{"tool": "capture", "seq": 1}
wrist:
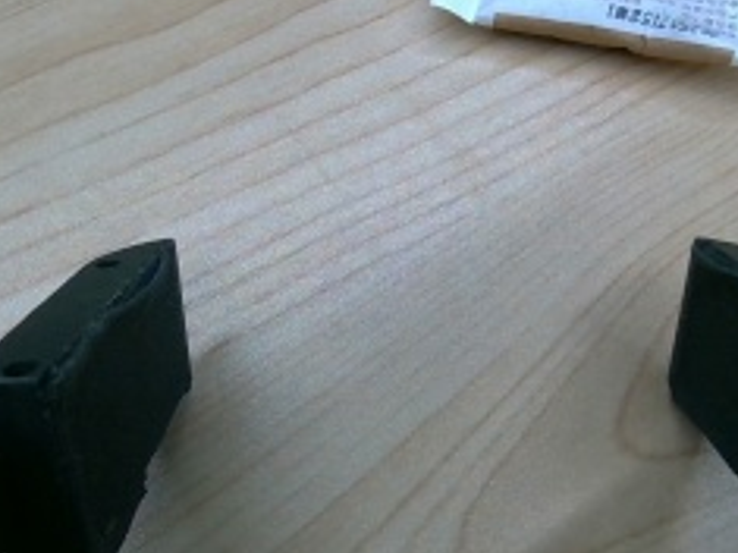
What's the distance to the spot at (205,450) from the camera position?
98mm
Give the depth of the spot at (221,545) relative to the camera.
92mm
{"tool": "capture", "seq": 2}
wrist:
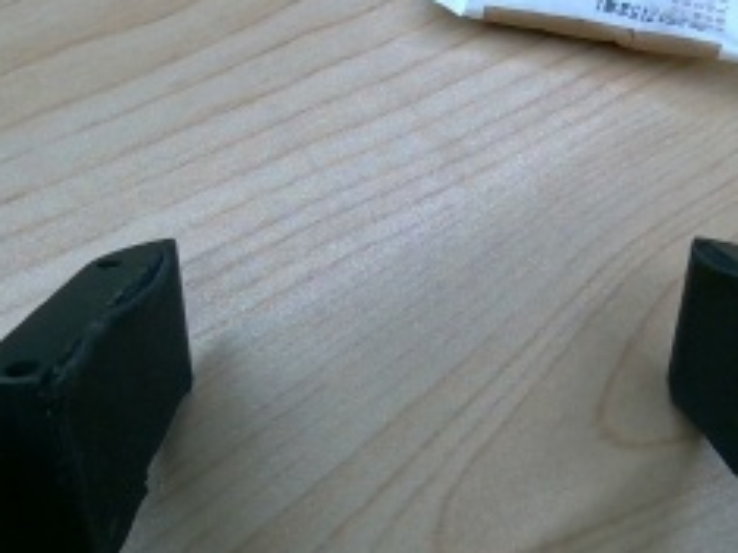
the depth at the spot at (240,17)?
136mm
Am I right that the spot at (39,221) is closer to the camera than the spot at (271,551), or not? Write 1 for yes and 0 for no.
0
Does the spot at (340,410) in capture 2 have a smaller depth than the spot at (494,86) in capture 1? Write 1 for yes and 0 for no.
1
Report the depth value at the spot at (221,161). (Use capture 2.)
120mm
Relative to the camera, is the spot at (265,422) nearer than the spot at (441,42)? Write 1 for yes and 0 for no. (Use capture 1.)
1
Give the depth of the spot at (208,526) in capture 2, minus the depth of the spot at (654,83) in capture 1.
-34mm
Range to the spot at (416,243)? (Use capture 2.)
113mm
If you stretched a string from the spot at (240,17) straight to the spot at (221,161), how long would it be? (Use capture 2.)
35mm
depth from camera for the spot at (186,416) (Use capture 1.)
100mm
